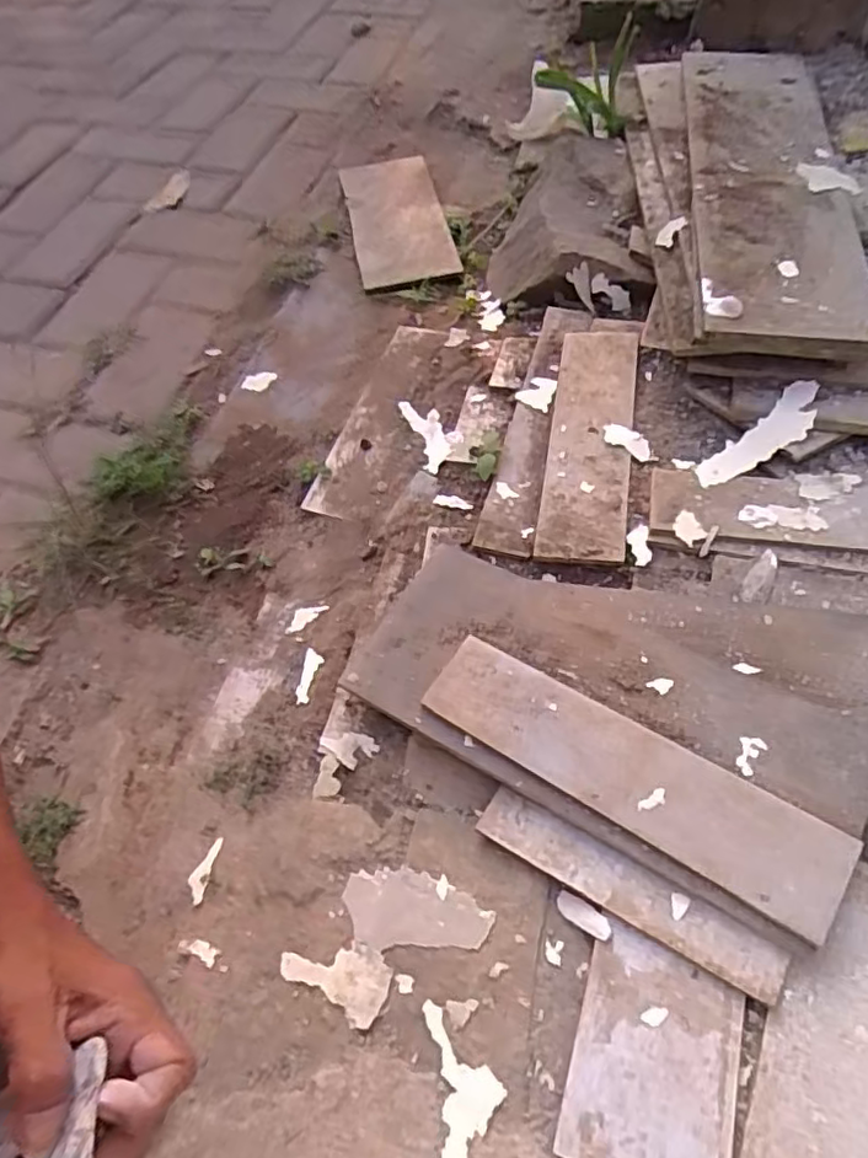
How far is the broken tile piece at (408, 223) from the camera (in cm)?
96.1
